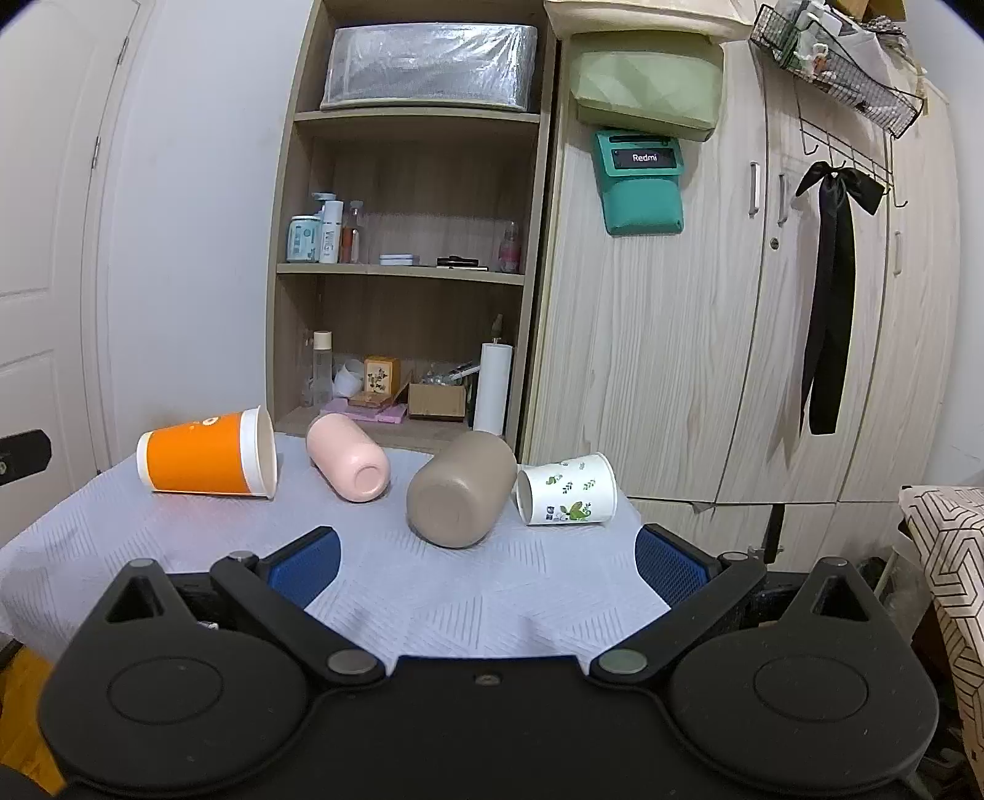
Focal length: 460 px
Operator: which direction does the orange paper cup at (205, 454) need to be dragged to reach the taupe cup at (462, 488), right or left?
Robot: right
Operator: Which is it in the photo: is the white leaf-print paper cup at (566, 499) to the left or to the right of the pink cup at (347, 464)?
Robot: right
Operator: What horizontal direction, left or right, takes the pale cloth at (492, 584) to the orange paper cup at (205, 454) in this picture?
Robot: left
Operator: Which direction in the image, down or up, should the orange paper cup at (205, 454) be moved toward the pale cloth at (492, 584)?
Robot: down
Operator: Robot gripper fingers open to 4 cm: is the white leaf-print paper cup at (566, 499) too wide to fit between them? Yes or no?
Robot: yes
